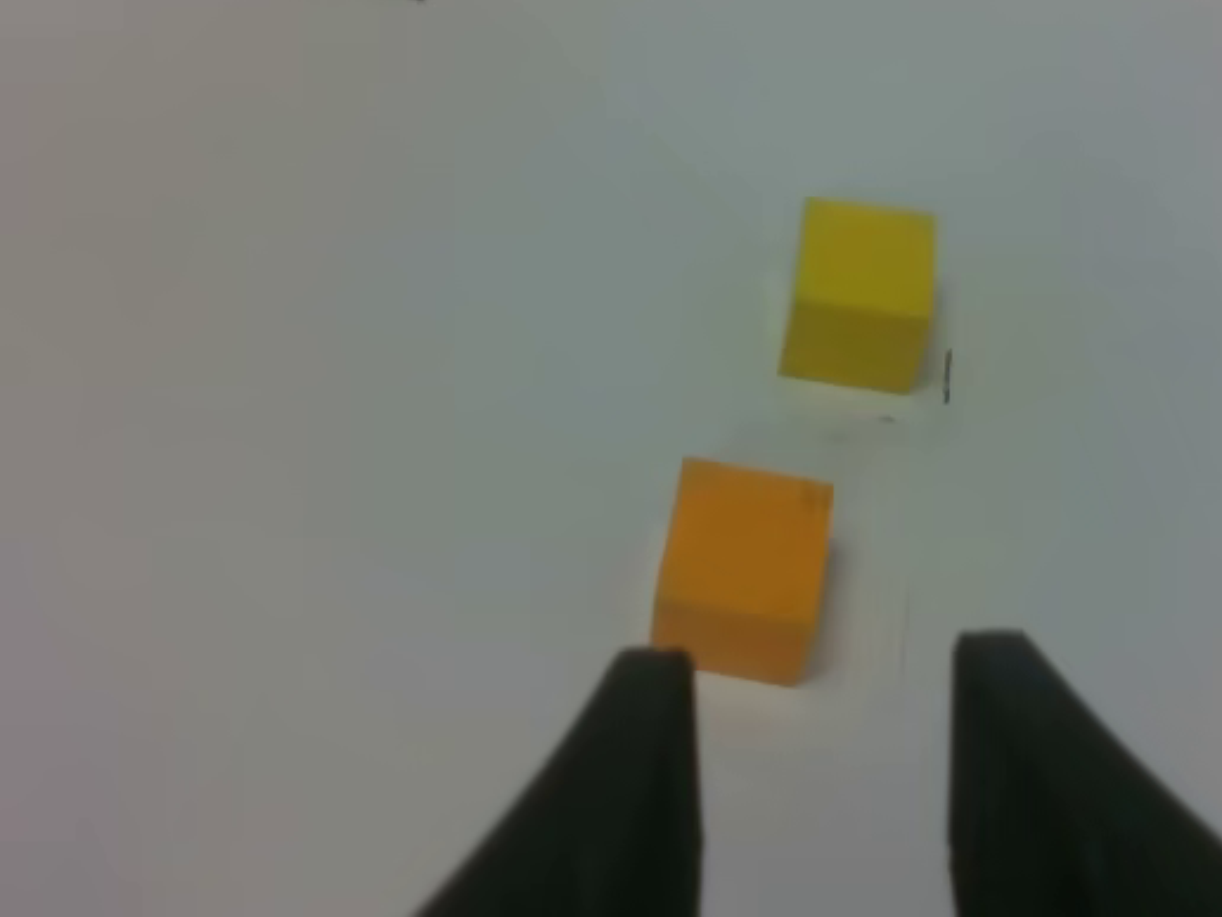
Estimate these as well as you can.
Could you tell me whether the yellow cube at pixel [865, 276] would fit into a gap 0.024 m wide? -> Nope
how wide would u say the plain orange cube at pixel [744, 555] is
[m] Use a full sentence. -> The plain orange cube at pixel [744, 555] measures 0.039 m across.
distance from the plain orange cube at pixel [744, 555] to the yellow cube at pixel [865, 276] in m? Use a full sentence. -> The distance separating the plain orange cube at pixel [744, 555] and the yellow cube at pixel [865, 276] is roughly 0.099 m.
